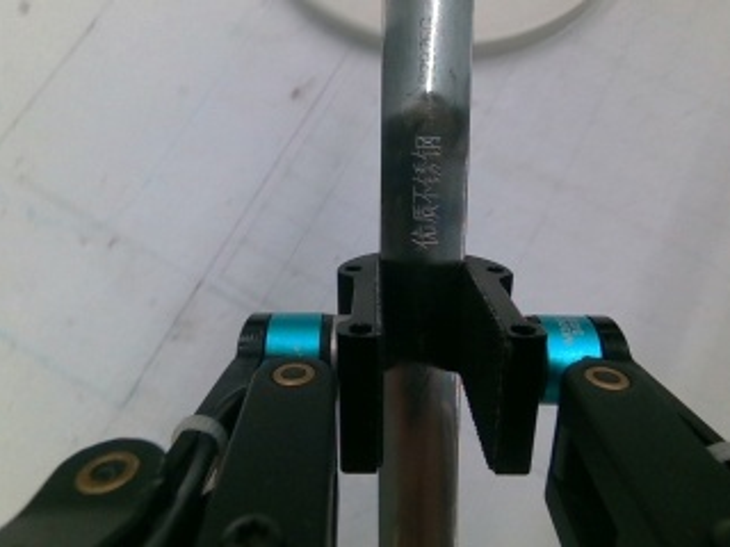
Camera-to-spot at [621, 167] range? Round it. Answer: 9 inches
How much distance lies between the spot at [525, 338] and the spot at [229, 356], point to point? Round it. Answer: 7 inches
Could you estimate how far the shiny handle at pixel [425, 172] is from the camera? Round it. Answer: 4 inches
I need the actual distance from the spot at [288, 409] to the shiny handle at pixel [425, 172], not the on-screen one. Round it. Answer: 2 inches
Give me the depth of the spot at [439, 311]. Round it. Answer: 4 inches
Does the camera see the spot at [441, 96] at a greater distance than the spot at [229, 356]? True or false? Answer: false
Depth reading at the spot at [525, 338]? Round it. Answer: 3 inches
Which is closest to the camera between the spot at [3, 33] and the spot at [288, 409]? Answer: the spot at [288, 409]
